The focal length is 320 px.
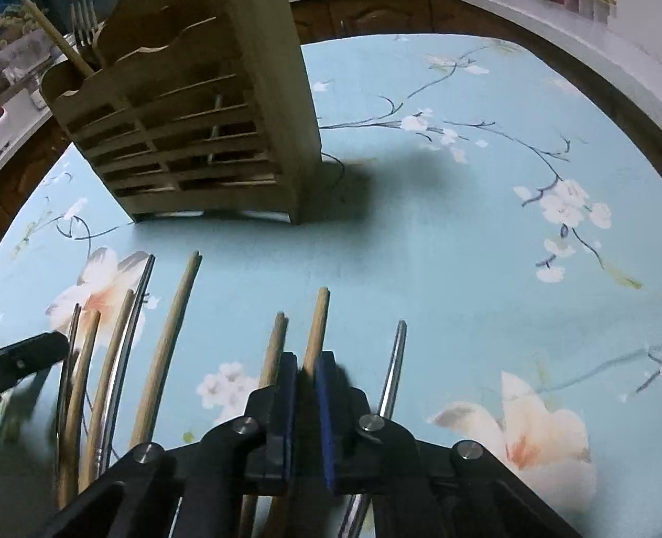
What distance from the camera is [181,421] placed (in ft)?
0.39

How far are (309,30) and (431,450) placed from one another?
4.060 ft

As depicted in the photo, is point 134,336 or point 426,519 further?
point 134,336

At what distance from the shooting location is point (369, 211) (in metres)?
0.17

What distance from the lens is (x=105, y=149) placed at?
6.01 inches

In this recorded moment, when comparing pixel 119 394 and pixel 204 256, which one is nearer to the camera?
pixel 119 394

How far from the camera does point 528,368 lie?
0.11m

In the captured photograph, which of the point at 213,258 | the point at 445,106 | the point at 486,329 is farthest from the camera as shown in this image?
the point at 445,106

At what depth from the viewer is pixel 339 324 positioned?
0.14m

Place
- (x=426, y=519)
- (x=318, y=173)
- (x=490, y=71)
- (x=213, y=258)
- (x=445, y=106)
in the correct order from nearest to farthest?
1. (x=426, y=519)
2. (x=213, y=258)
3. (x=318, y=173)
4. (x=445, y=106)
5. (x=490, y=71)

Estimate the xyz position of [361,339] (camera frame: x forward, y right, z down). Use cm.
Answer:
(13.1, 1.3, 2.9)

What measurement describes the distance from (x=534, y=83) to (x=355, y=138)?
0.23 metres

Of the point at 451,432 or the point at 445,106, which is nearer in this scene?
the point at 451,432

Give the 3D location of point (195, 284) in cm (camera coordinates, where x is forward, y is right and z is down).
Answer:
(16.3, -7.3, 0.8)

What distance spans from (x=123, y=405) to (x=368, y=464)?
0.425 ft

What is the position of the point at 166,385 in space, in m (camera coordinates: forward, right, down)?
(0.130, -0.076, 0.055)

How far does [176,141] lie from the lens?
145 mm

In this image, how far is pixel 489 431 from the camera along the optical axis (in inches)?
3.88

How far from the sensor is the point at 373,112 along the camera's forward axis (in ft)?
0.78

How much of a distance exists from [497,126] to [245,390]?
0.24 m

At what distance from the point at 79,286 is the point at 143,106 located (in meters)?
0.14

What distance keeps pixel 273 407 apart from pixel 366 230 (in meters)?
0.11

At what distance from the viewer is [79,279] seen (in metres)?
0.19
